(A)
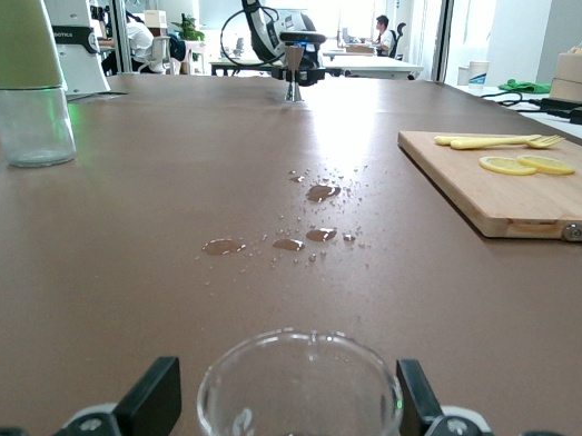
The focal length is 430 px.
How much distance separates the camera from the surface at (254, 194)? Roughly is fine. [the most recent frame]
16 inches
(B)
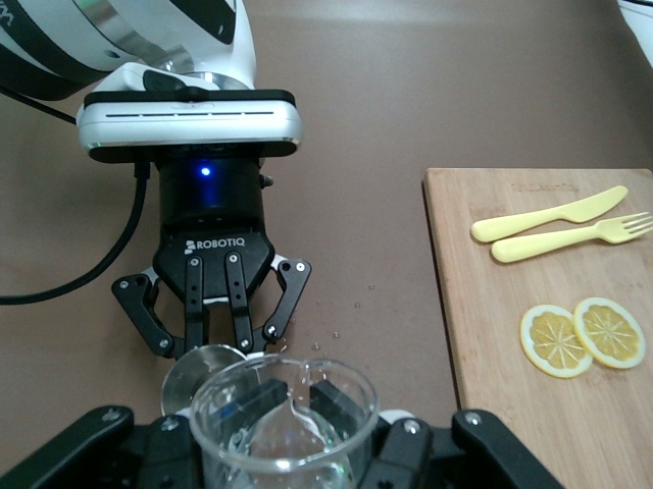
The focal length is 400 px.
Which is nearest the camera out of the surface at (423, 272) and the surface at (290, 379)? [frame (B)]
The surface at (290, 379)
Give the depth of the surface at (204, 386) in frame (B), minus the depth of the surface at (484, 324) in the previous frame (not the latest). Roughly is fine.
-4 inches
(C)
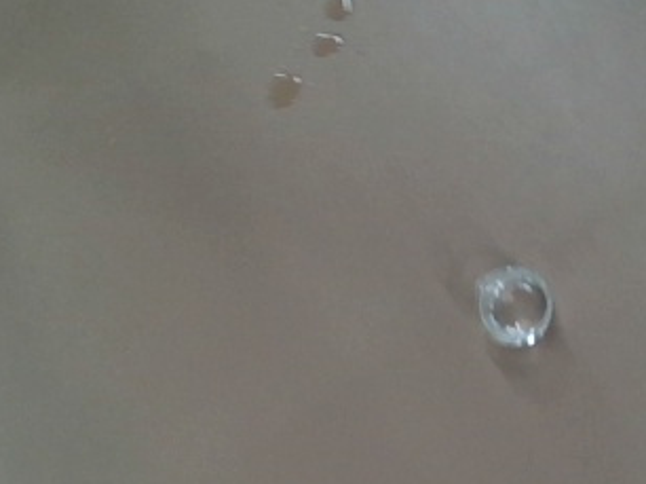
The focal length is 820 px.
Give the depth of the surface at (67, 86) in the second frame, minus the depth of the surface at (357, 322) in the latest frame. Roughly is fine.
-13 inches
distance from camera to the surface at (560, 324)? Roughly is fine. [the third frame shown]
22 inches
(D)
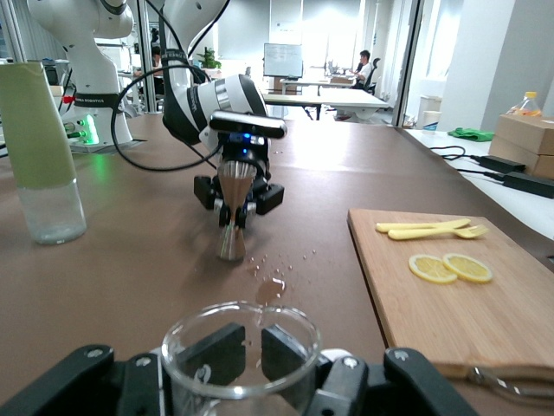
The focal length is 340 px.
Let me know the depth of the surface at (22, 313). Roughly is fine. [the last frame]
14 inches
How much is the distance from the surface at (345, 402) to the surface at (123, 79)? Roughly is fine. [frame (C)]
12 inches
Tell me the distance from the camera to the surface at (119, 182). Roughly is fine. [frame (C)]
27 inches
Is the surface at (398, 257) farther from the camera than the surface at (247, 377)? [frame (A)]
Yes
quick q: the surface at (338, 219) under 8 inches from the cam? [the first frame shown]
No
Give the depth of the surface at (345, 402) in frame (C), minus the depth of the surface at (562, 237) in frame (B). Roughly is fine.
9 inches
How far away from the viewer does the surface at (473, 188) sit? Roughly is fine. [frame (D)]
31 inches
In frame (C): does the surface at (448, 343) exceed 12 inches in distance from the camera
Yes
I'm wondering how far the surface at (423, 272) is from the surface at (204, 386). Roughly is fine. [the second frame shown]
11 inches
